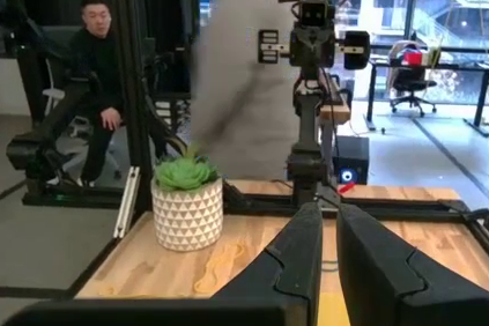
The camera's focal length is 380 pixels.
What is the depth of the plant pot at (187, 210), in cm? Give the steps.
True size ≈ 12.5 cm
Opposite edges: (154, 218), (222, 214)
Size in the image = sqrt((222 - 154)^2 + (218 - 214)^2) = 68 px
Distance = focal length * true size / size in the image = 380 * 12.5 / 68 = 69.9 cm
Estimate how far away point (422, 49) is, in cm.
454.7
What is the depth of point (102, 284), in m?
0.612
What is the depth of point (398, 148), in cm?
402.6
